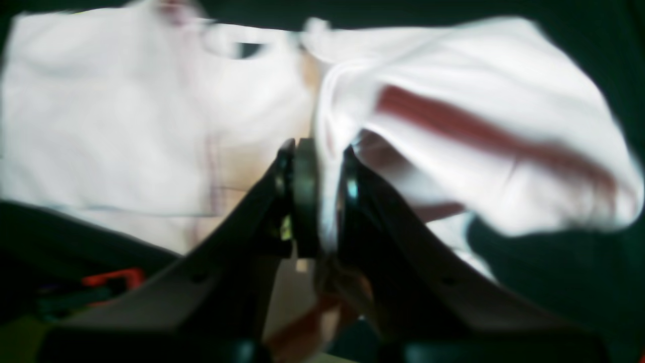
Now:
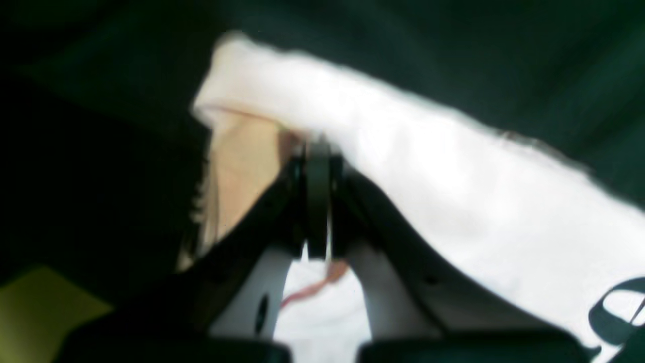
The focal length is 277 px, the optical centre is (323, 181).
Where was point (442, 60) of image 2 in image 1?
out of view
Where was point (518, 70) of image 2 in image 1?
out of view
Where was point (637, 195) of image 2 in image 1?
[279, 17]
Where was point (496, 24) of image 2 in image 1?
out of view
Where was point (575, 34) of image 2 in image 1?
out of view
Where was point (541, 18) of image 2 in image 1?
out of view
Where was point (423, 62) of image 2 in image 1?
out of view
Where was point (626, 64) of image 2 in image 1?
out of view
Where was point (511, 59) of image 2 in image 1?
out of view
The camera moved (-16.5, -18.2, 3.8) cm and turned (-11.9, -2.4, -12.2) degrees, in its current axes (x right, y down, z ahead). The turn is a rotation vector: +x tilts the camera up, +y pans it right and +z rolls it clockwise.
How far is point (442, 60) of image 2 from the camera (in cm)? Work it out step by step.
Same point in image 1: out of view, so can't triangulate
Estimated depth ≈ 14.9 cm
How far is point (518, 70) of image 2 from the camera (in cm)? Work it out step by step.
Same point in image 1: out of view, so can't triangulate
Estimated depth ≈ 14.5 cm
